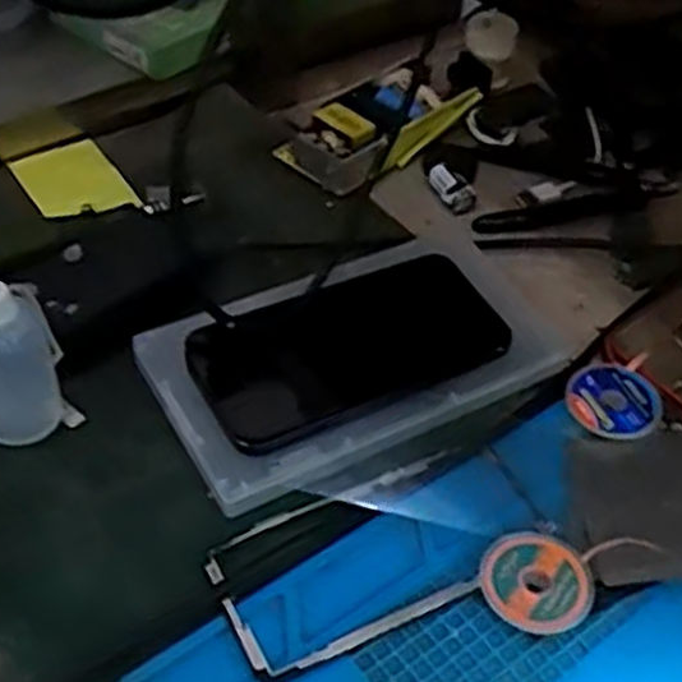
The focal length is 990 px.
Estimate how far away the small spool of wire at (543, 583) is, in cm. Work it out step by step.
Opposite edges: (477, 581), (594, 581)
True size across the line of sight ~ 4.8 cm
Size in pixels = 594 - 477 = 117 px
Distance from the camera = focal length * true size / size in pixels = 990 * 4.8 / 117 = 40.6 cm
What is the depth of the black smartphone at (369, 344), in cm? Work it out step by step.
Opposite edges: (206, 403), (482, 294)
True size across the line of sight ~ 14.0 cm
Size in pixels = sqrt((482 - 206)**2 + (403 - 294)**2) = 297 px
Distance from the camera = focal length * true size / size in pixels = 990 * 14.0 / 297 = 46.7 cm
